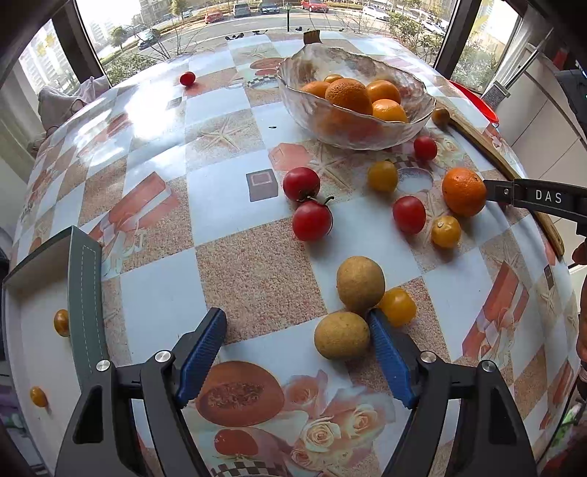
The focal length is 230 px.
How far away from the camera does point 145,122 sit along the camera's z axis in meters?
0.185

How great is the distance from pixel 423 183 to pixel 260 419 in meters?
0.199

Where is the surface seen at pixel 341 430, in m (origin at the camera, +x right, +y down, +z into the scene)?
(0.026, 0.103, 0.098)

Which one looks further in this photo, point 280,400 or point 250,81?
point 250,81

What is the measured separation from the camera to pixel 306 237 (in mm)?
126

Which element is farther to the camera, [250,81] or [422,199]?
[250,81]

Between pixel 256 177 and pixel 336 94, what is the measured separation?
0.079m

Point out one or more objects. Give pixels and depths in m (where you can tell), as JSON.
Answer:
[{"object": "window", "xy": [219, 22]}, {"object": "table", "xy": [256, 271], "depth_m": 0.130}]

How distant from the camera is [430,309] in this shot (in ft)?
0.400

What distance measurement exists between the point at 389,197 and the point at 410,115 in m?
0.086

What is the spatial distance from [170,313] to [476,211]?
22.3 centimetres

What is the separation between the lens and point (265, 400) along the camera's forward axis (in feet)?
0.345

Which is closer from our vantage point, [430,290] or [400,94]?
[430,290]

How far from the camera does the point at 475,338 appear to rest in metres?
0.113

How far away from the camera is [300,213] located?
0.405 feet

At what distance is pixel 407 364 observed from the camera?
0.068 meters

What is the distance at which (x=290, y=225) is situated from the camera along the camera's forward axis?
14.0 centimetres

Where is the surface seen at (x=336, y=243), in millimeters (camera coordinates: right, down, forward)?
(25, -5, 137)
